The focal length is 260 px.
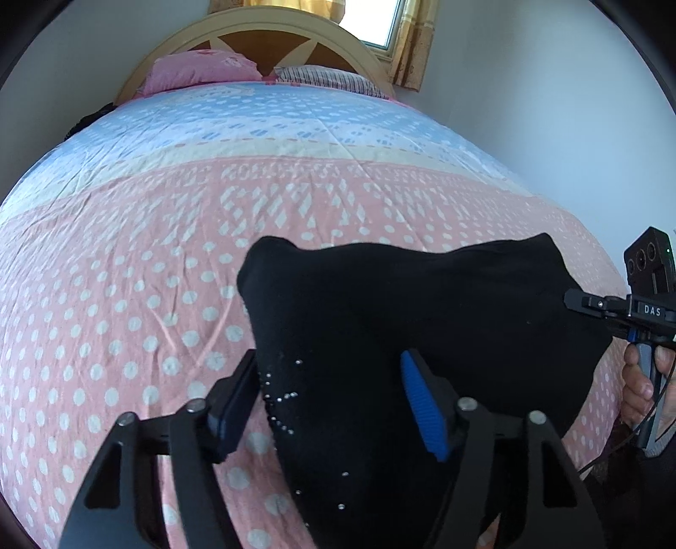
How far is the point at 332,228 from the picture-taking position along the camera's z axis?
20.9 centimetres

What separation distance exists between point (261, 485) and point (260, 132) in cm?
42.3

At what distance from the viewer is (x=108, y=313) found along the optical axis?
0.117 metres

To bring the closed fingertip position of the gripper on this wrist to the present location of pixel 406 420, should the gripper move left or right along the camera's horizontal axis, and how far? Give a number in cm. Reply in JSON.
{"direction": "right", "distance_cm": 3.0}

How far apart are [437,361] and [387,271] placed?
0.052 metres

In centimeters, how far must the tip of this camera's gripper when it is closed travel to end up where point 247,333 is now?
4.5

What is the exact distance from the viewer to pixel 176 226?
178mm

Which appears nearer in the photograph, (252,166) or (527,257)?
(527,257)

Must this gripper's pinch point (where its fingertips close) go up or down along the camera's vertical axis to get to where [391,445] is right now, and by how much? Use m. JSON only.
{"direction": "down", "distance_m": 0.023}

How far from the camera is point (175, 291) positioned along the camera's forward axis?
0.459 ft

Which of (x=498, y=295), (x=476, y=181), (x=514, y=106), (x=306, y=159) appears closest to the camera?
(x=498, y=295)

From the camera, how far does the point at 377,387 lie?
0.308 feet

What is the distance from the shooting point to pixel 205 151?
27.4cm

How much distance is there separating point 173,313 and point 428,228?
0.228 metres

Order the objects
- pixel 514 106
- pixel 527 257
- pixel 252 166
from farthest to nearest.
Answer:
pixel 514 106 > pixel 252 166 > pixel 527 257

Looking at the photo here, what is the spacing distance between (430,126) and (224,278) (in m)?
0.967

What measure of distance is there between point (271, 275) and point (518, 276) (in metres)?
0.175

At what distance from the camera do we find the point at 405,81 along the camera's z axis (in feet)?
4.530

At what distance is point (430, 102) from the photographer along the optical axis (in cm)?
161.0

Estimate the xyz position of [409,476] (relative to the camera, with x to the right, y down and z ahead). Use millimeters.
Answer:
(29, 70, 74)

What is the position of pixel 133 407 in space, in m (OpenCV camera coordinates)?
(-0.096, 0.058, 0.089)

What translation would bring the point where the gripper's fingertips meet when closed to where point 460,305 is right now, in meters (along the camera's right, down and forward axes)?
(0.073, -0.026, 0.002)

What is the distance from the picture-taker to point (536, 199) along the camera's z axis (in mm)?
478

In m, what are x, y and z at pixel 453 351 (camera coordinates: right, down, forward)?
(0.062, 0.032, 0.118)

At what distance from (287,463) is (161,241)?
0.174 metres

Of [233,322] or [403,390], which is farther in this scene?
[233,322]

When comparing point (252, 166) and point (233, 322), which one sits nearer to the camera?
point (233, 322)
